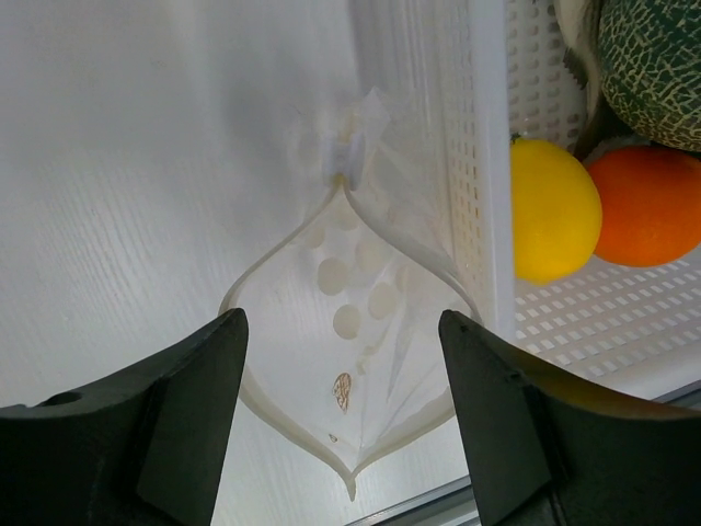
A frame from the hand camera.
1. The orange at x=648, y=185: how far in front of the fingers, along the direction the hand points? Roughly is fine.
about 113 mm
2. gripper pushed 43 mm where it points... still short of the lemon at x=555, y=202? (Y/N)
Y
3. If I wanted my jaws lined up with the orange at x=648, y=185, how far would I slide sideways? Roughly is fine.
right by 173 mm
